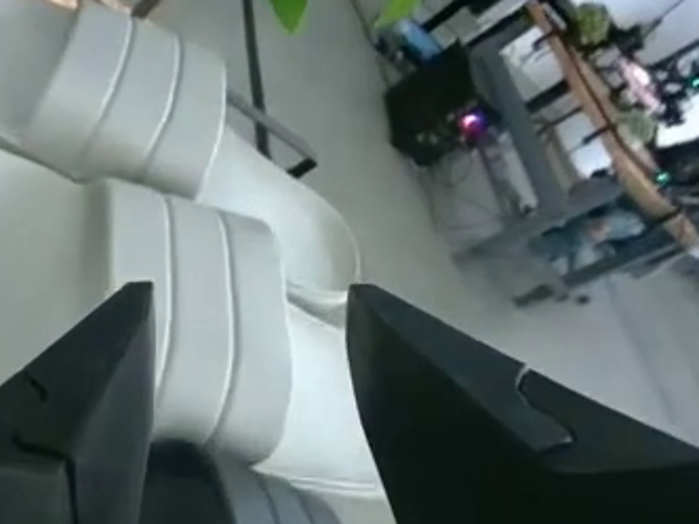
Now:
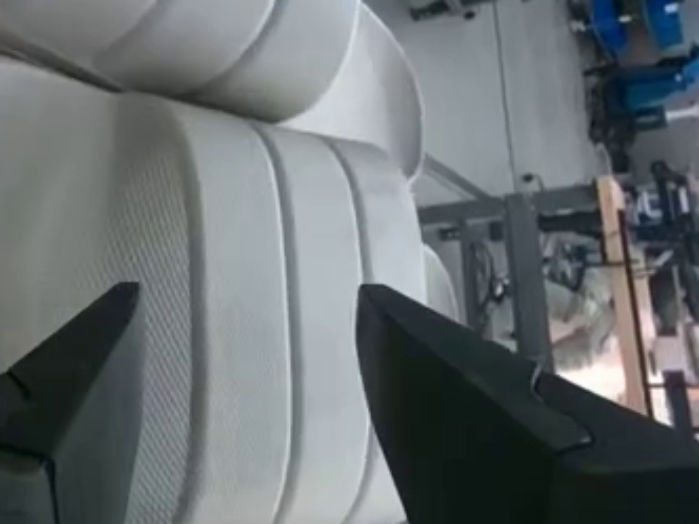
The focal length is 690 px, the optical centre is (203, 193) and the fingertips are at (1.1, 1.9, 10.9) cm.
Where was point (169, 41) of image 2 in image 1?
[107, 150]
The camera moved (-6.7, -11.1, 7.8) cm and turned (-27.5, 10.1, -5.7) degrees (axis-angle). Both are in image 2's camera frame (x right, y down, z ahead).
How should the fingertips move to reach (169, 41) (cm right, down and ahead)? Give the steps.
Same point in image 1: (107, 150)
Lens distortion: small
With the camera's turn undone = (107, 150) rotated by (27.5, -10.1, 5.7) degrees = (-27, -254)
Disparity in y = -254 - 41 = -295 px
Pixels from centre = -254 - 193 = -447 px
Depth = (focal length * move down - pixels from centre * move ahead) / disparity = (690 * (-11.1) - (-447) * 7.8) / (-295) = (-7659 - (-3486.6)) / (-295) = -4172.4 / (-295) = 14.1 cm
Right of the camera = (x - centre x) * depth / focal length = (169 - 203) * 14.1 / 690 = -0.7 cm
Down from the camera = (y - centre y) * depth / focal length = (41 - 193) * 14.1 / 690 = -3.1 cm
From the fingertips = (right, down, depth) - fingertips = (-0.7, -3.1, 14.1) - (1.1, 1.9, 10.9) = (-1.8, -5.0, 3.2) cm
Between the fingers? no
